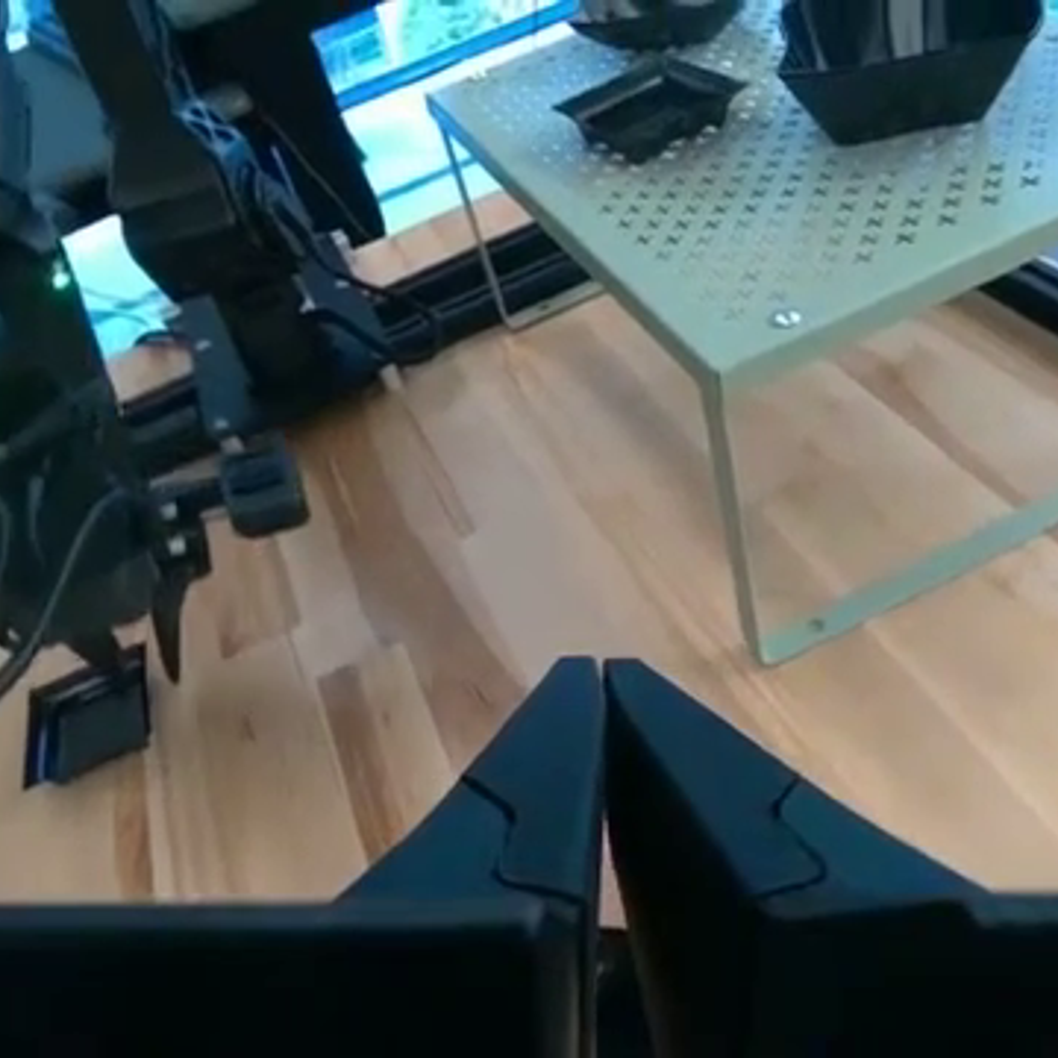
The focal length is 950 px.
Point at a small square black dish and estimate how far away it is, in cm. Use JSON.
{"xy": [650, 107], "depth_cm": 40.2}
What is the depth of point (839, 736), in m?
0.359
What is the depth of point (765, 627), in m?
0.402
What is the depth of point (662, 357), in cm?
55.4
